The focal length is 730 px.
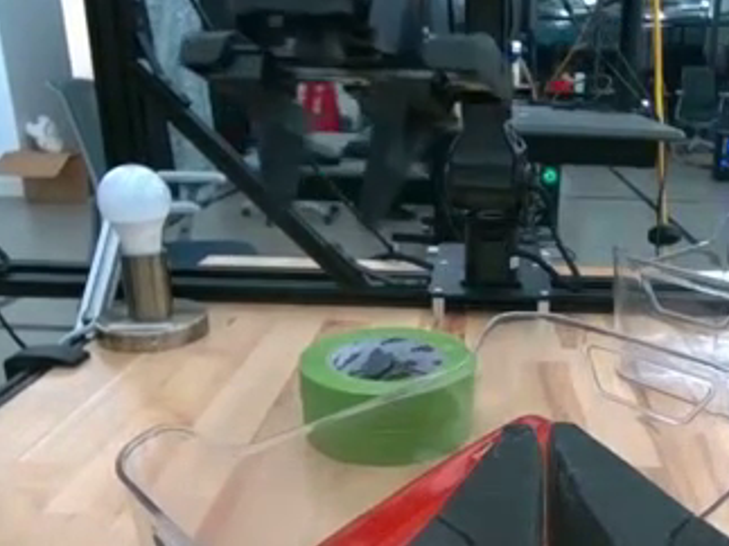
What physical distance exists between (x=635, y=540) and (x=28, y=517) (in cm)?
43.6

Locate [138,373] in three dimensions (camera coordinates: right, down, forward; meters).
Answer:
(-0.180, 0.083, 0.624)

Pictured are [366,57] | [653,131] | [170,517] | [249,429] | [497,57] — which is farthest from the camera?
[653,131]

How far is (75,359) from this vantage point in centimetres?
64.4

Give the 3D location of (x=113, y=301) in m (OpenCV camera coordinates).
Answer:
(-0.230, 0.028, 0.727)

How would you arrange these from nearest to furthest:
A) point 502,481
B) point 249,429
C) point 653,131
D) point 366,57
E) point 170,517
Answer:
1. point 502,481
2. point 366,57
3. point 170,517
4. point 249,429
5. point 653,131

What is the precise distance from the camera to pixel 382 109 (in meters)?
0.383

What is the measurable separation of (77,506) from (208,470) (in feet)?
0.244

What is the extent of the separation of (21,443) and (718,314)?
0.511 metres

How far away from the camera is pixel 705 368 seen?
1.772 ft

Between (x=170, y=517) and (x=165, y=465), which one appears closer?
(x=170, y=517)

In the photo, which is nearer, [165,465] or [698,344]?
[165,465]

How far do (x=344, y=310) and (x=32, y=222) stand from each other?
4.492 meters

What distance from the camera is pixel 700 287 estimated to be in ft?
1.795

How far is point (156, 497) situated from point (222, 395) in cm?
13.7

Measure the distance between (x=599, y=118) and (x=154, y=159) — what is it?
891mm

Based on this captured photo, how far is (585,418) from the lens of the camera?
20.42 inches

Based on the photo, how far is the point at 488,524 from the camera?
0.069 meters

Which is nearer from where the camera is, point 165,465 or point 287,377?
point 165,465

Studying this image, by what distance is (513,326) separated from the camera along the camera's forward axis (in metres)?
0.708

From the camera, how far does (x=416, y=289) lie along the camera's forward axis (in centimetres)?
76.6

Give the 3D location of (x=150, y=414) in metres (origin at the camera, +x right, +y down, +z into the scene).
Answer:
(-0.152, 0.103, 0.550)

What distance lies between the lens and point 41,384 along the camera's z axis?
0.606 m
